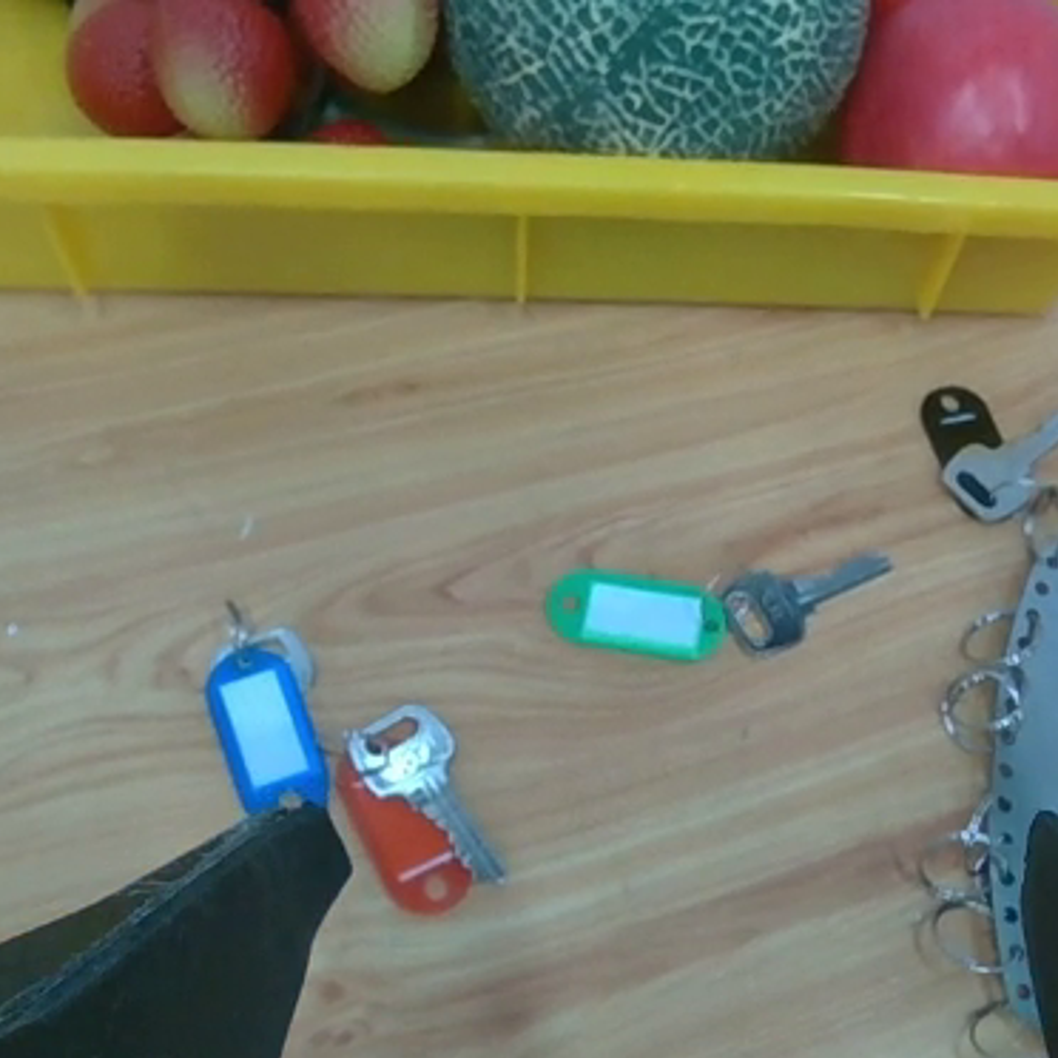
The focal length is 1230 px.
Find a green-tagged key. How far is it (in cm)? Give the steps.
Pixel: (632, 612)
Edges: (547, 599), (726, 630)
Apparent span = √((726 − 547)² + (630 − 599)²) = 182 px
Real span ≈ 5.0 cm
Depth = focal length × real span / apparent span = 1230 × 5.0 / 182 = 33.8 cm
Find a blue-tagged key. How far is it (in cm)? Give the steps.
Pixel: (257, 689)
Edges: (213, 723), (305, 706)
Apparent span = √((305 − 213)² + (723 − 706)²) = 94 px
Real span ≈ 2.3 cm
Depth = focal length × real span / apparent span = 1230 × 2.3 / 94 = 30.1 cm
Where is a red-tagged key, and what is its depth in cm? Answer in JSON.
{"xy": [425, 874], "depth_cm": 30.2}
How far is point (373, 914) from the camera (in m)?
0.299
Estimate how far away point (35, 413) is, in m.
0.341
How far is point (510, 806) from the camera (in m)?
0.314
